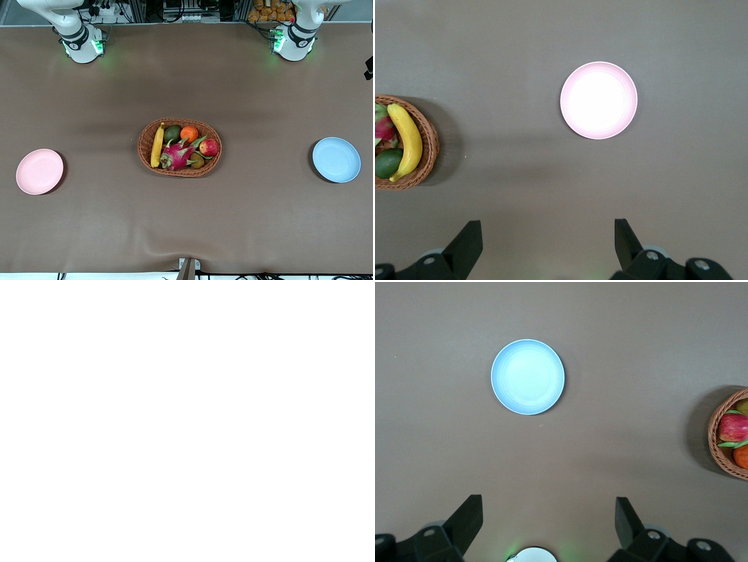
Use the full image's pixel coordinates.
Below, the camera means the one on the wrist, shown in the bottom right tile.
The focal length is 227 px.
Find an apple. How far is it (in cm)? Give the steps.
Position in the image: (733, 427)
Edge pixels: (733, 413), (733, 441)
Apparent size = 441 - 413 = 28 px
Real size ≈ 6.8 cm
Depth = focal length * real size / apparent size = 227 * 6.8 / 28 = 55.1 cm
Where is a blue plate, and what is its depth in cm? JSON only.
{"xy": [528, 376], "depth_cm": 61.8}
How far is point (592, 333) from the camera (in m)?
0.601
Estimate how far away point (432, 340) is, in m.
0.622
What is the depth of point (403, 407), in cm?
65.8
